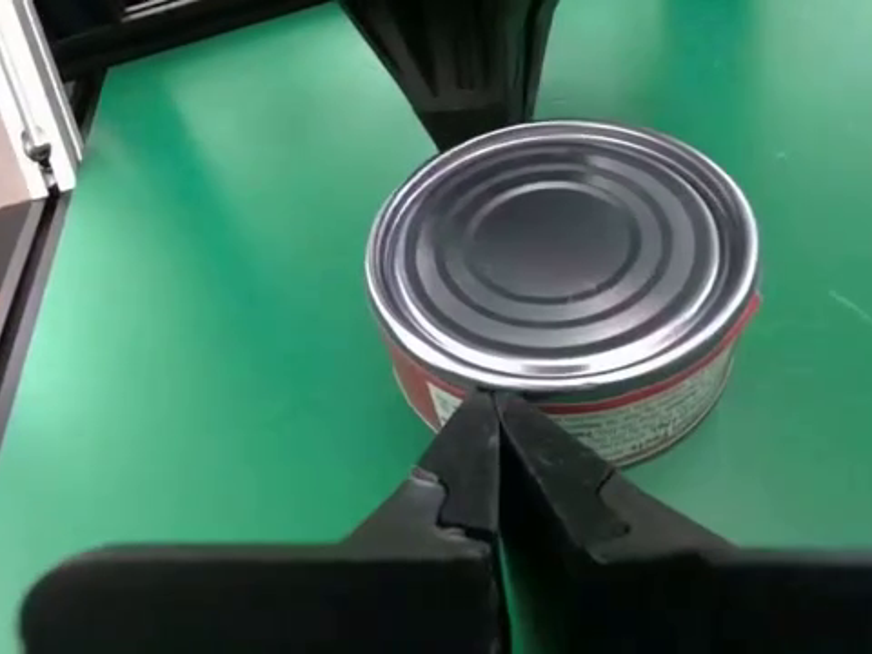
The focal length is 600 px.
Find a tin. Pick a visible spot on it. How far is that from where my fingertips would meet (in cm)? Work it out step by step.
Where the fingertips would meet: at (492, 429), depth ~ 10.9 cm
Tin: at (564, 244), depth ~ 12.6 cm
Ahead = object depth - fingertip depth = 12.6 - 10.9 = 1.7 cm
Right of the fingertips ~ 1.7 cm
Down from the fingertips ~ -3.6 cm
Distance = sqrt(ahead**2 + right**2 + down**2) = sqrt(1.7**2 + 1.7**2 + (-3.6)**2) = 4.3 cm
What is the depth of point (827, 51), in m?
0.23
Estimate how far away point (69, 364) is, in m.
0.20
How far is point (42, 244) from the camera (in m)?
0.24
